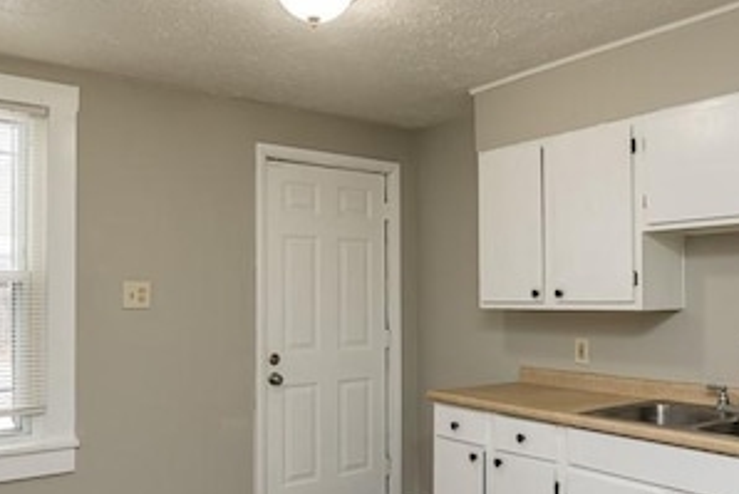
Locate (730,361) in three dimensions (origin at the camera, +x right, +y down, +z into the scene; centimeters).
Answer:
(142, 45, 271)

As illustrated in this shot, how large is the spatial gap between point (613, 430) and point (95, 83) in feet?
8.95

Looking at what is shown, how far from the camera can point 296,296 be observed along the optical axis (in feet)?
13.2

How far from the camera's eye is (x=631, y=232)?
9.18ft

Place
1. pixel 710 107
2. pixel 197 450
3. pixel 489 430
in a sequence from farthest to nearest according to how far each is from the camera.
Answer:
pixel 197 450 → pixel 489 430 → pixel 710 107

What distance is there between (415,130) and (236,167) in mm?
1255

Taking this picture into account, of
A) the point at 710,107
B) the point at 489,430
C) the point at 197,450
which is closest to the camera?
the point at 710,107

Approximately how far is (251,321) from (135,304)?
2.00 ft

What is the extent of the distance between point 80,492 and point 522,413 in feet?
6.67

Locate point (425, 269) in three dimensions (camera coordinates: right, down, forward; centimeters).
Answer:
(36, 15, 449)

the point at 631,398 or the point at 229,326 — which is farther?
the point at 229,326

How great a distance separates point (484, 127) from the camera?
142 inches

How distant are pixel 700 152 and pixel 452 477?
1737mm

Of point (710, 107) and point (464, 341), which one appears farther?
point (464, 341)

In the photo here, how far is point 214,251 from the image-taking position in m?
3.75

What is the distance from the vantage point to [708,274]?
281 cm

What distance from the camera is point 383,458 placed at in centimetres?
429

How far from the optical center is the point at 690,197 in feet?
8.47

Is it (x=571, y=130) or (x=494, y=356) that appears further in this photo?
(x=494, y=356)

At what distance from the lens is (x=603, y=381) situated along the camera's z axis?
3204 millimetres

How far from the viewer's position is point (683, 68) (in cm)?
272

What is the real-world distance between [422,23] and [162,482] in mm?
2456

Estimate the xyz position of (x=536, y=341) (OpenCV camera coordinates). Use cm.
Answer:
(87, 49, 364)
